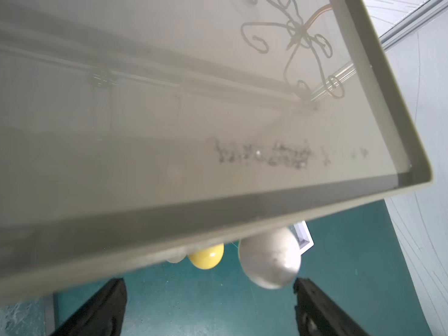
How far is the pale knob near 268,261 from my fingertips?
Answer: That's about 31 millimetres.
